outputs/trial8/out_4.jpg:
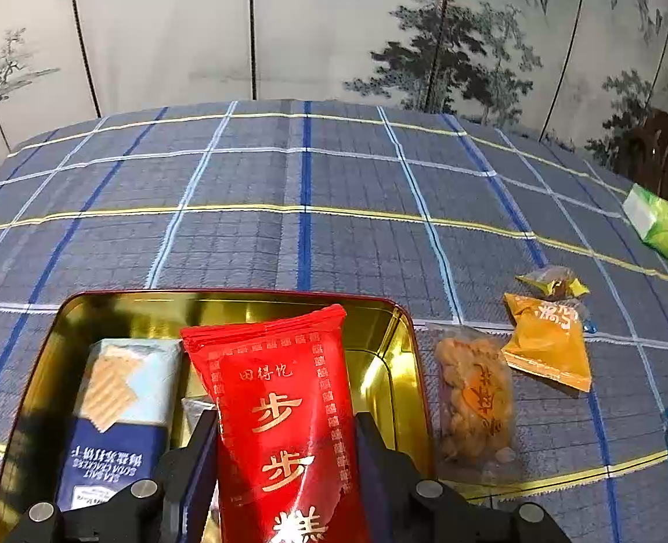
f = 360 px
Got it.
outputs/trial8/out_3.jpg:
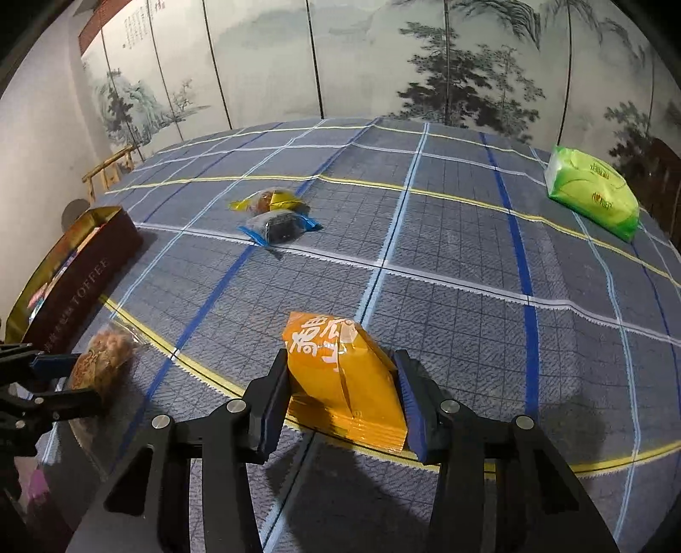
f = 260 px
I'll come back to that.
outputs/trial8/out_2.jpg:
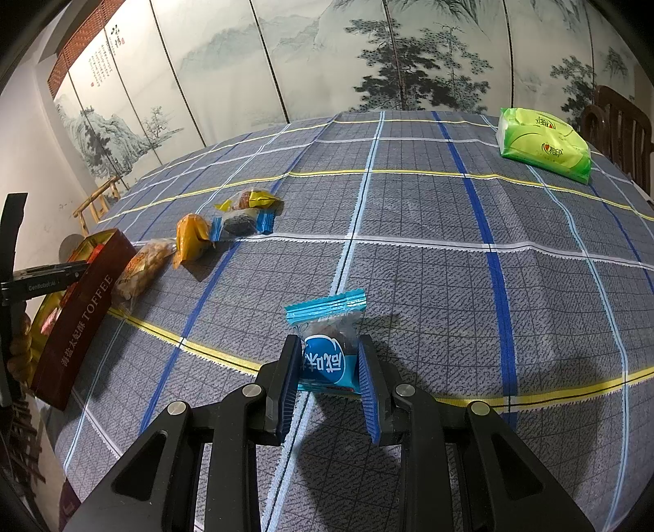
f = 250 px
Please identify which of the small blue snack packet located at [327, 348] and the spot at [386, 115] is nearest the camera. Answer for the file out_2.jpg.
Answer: The small blue snack packet located at [327, 348] and the spot at [386, 115] differ in depth, and the closer of them is the small blue snack packet located at [327, 348].
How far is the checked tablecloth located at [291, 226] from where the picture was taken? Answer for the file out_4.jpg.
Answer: The checked tablecloth located at [291, 226] lies at roughly 27.2 cm from the camera.
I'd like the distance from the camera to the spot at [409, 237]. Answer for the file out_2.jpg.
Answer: Seen from the camera, the spot at [409, 237] lies at a depth of 17.5 cm.
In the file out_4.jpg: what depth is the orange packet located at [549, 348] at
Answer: Relative to the camera, the orange packet located at [549, 348] sits at a depth of 19.3 cm.
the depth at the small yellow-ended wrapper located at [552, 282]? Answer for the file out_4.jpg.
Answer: The small yellow-ended wrapper located at [552, 282] appears at a camera distance of 23.8 cm.
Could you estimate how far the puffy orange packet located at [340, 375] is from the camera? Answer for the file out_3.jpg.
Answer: The distance between the camera and the puffy orange packet located at [340, 375] comes out to 9.2 cm.
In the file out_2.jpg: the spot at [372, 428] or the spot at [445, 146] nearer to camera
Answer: Of the spot at [372, 428] and the spot at [445, 146], the shallower in depth is the spot at [372, 428].
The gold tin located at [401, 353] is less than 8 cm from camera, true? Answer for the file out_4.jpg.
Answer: No
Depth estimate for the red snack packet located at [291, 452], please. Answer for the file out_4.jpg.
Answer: The depth of the red snack packet located at [291, 452] is 10.2 cm.
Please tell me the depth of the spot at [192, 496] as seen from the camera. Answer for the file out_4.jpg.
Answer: The distance between the lens and the spot at [192, 496] is 6.8 cm.
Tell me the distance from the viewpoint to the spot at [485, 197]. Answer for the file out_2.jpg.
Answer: Relative to the camera, the spot at [485, 197] sits at a depth of 18.9 cm.
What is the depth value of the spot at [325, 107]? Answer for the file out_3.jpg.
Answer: The spot at [325, 107] sits 87.6 cm from the camera.
